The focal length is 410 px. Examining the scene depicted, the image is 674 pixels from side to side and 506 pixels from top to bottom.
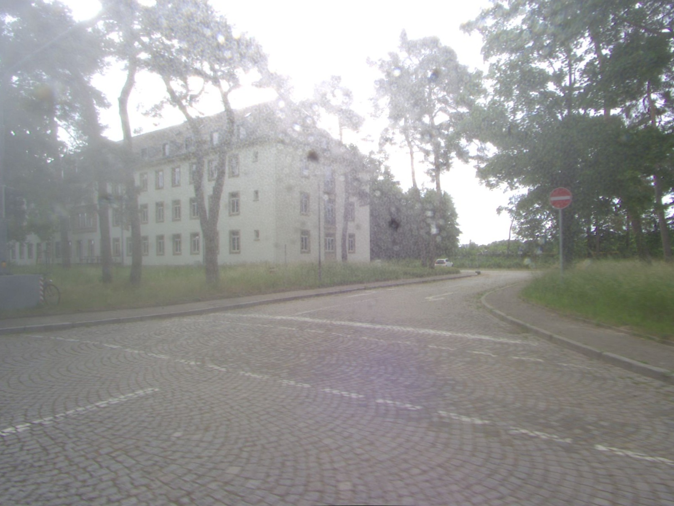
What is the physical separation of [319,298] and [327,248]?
28.0 metres

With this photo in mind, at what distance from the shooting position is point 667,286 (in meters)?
7.72

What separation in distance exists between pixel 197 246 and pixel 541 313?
38.7 metres

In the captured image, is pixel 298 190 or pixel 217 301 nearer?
pixel 217 301

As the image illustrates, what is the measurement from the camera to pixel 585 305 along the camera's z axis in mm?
9623

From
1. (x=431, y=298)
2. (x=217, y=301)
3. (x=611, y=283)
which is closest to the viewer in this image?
(x=611, y=283)

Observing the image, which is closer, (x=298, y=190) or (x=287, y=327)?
(x=287, y=327)

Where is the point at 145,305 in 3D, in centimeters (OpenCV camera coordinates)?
(-598, 158, 1329)

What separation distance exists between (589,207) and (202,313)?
1442cm

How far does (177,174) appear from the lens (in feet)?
151

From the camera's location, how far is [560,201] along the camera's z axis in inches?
462

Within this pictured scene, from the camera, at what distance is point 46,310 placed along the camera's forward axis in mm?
11976

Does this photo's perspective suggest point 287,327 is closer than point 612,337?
No

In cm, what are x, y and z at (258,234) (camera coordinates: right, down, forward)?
(-732, -163, 3946)

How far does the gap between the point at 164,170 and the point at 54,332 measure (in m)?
40.7

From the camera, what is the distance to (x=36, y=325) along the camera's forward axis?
10.3 m

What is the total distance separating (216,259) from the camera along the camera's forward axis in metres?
17.6

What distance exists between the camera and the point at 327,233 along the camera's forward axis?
4393cm

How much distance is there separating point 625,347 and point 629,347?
0.05 m

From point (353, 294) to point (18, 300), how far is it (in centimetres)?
1127

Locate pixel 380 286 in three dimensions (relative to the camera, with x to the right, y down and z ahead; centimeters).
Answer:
(232, 173, 2212)

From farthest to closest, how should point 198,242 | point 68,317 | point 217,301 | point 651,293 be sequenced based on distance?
point 198,242, point 217,301, point 68,317, point 651,293

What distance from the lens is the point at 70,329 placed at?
31.9ft
